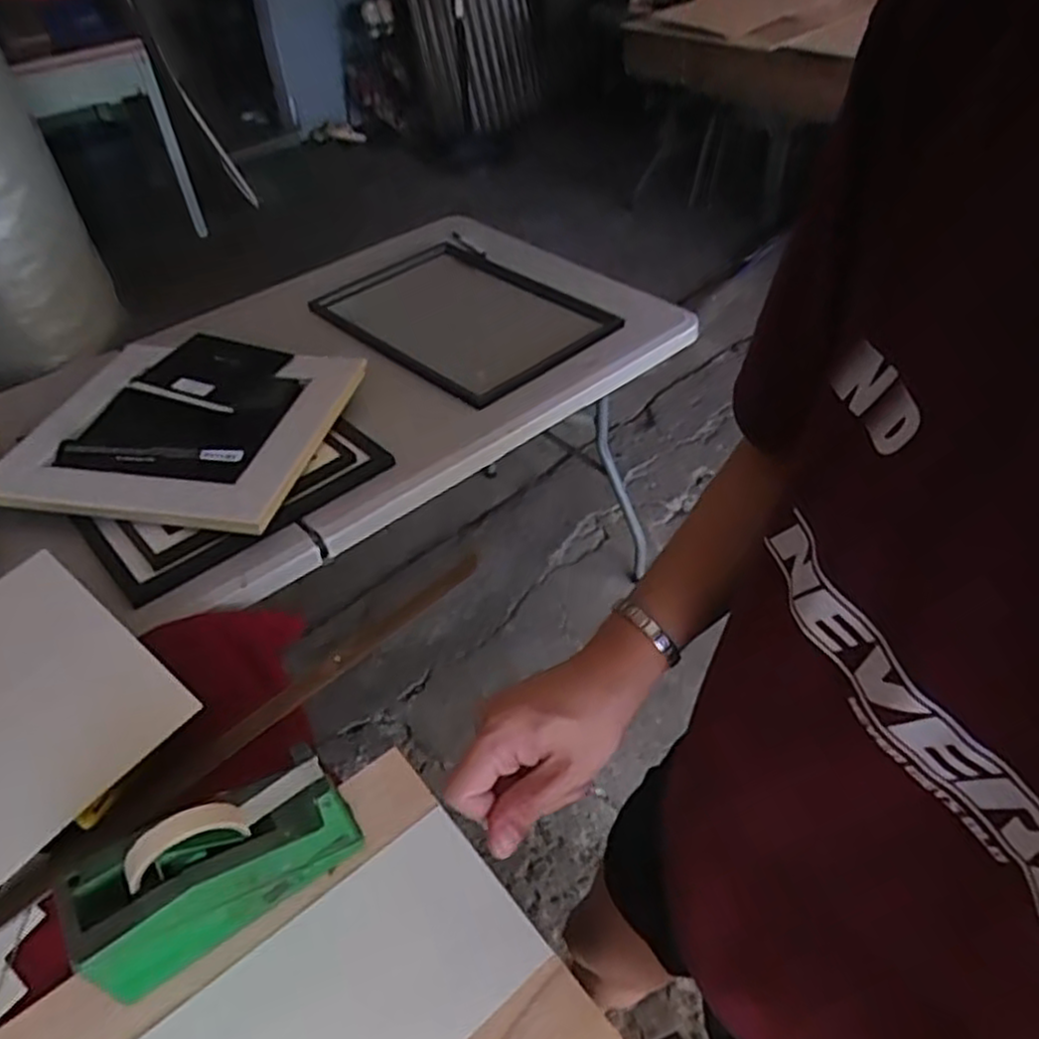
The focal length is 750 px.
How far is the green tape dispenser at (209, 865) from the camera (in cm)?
58.0
